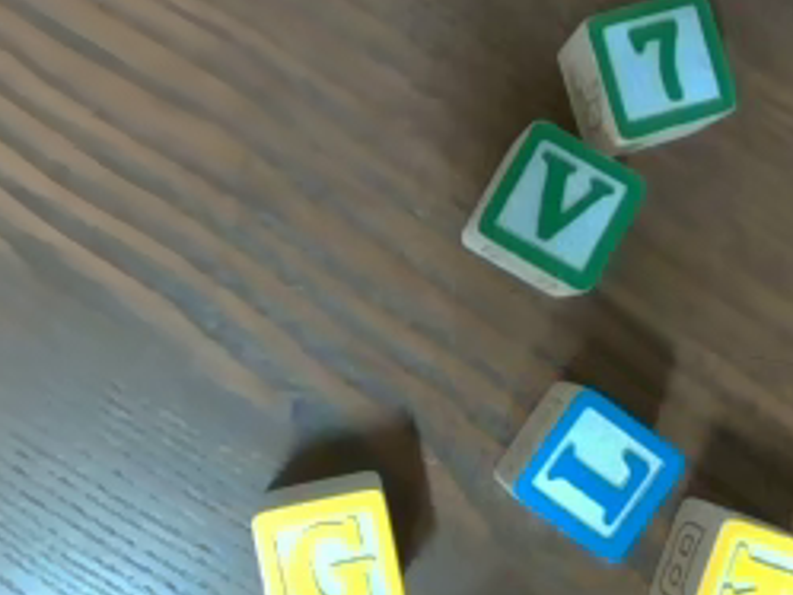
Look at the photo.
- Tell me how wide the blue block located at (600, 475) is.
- 0.030 m
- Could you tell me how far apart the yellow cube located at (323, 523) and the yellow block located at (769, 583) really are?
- 0.103 m
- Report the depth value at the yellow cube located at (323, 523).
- 0.230 m
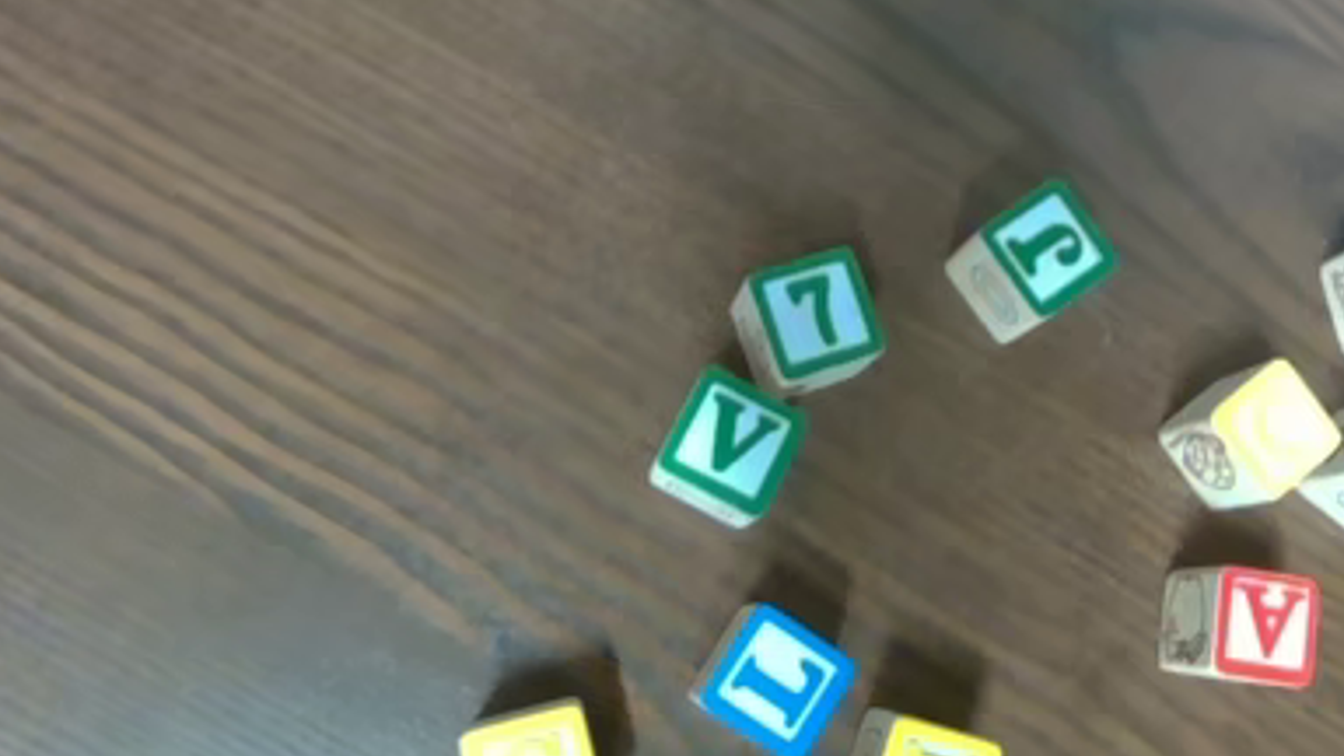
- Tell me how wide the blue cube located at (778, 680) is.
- 0.034 m
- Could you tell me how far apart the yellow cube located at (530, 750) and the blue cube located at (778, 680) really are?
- 0.063 m
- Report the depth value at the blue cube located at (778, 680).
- 0.284 m
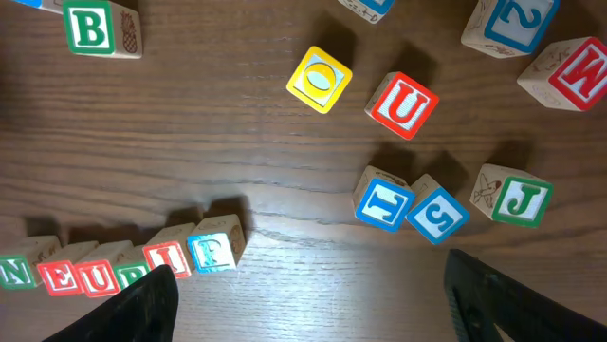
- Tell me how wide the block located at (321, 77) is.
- 0.030 m
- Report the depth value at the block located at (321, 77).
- 0.180 m
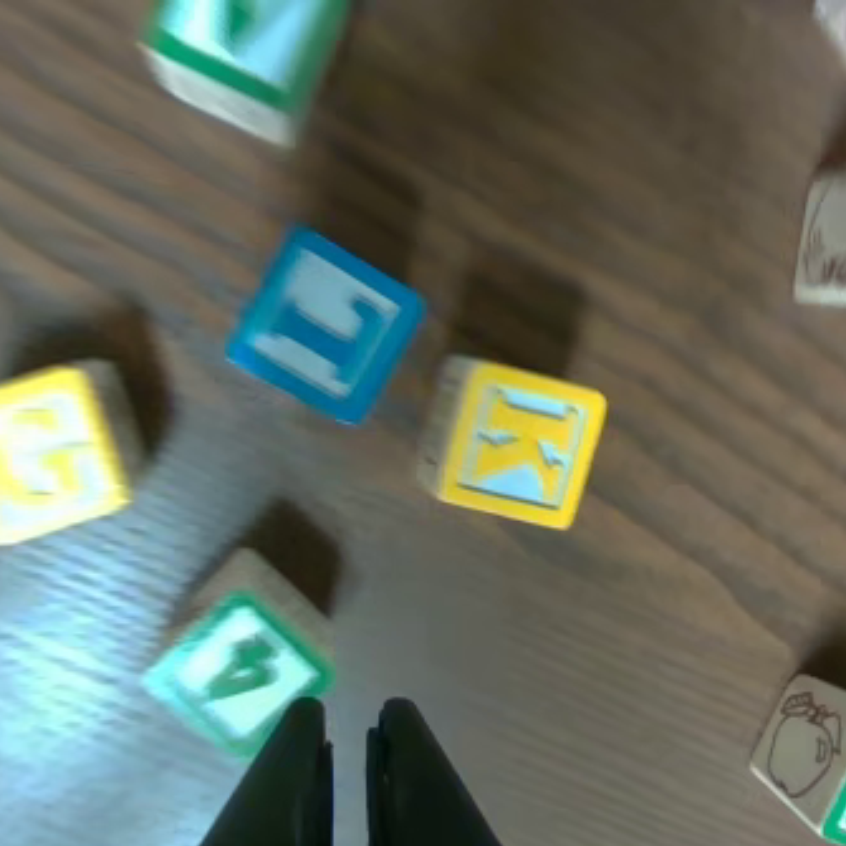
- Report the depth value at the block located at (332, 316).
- 0.164 m
